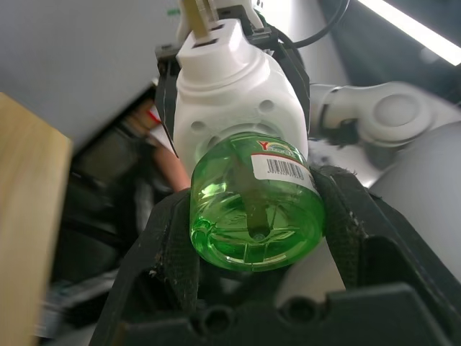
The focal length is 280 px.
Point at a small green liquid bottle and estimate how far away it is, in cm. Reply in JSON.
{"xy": [258, 212], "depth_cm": 8.2}
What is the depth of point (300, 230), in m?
0.087
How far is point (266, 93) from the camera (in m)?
0.098
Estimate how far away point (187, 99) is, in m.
0.101
